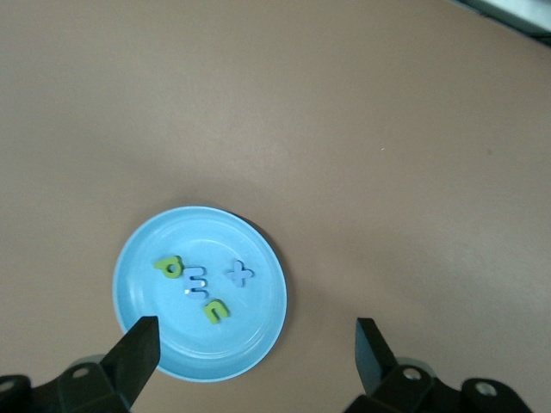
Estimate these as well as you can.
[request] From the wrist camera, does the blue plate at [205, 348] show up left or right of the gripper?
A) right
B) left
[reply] B
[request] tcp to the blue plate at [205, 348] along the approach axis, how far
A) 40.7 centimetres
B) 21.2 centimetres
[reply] B
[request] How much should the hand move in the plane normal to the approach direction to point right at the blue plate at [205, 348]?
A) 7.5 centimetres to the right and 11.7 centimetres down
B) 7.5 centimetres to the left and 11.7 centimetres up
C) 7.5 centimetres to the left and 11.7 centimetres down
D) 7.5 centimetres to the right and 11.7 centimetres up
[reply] C
